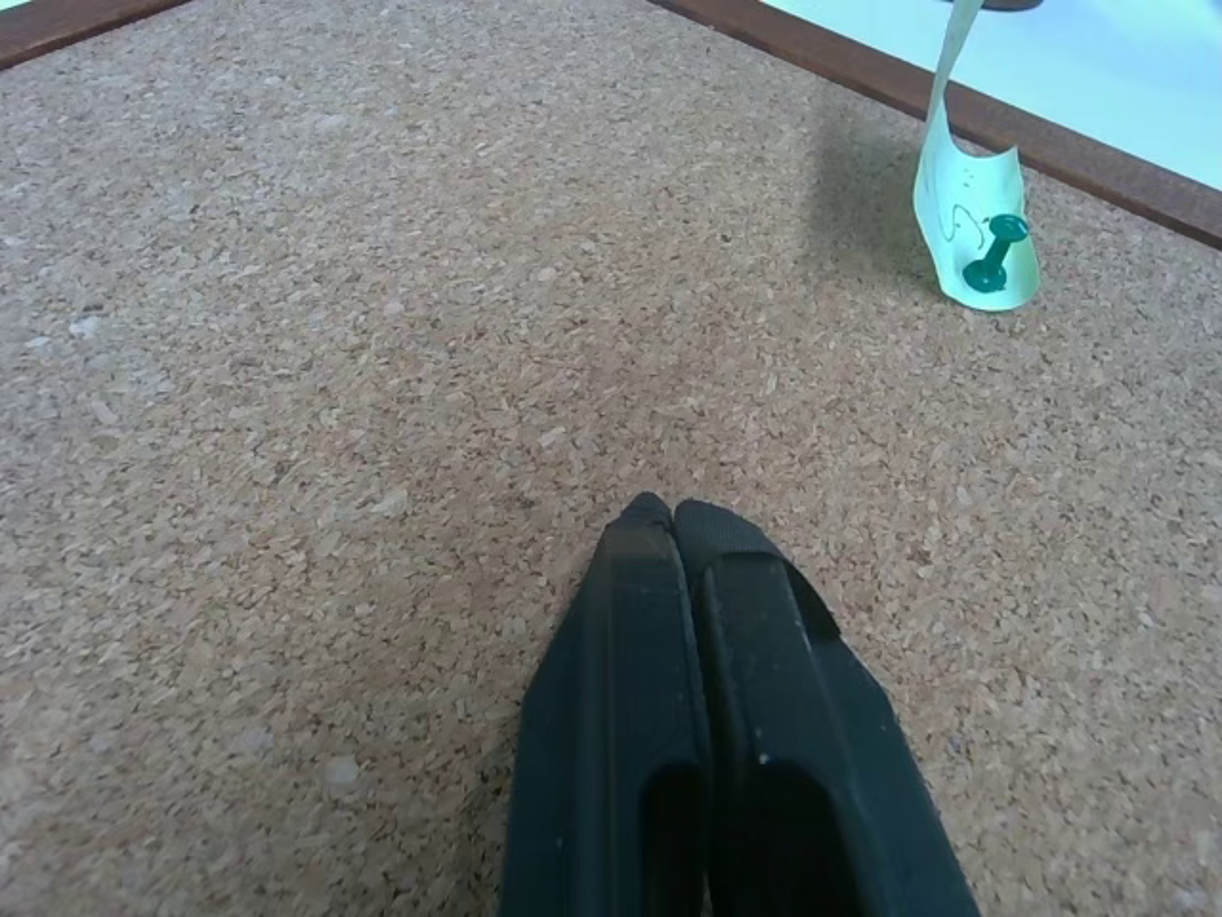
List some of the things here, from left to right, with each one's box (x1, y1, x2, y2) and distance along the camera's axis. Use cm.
1. light green paper strip: [913, 0, 1039, 311], 14.8 cm
2. green push pin: [962, 214, 1029, 292], 14.1 cm

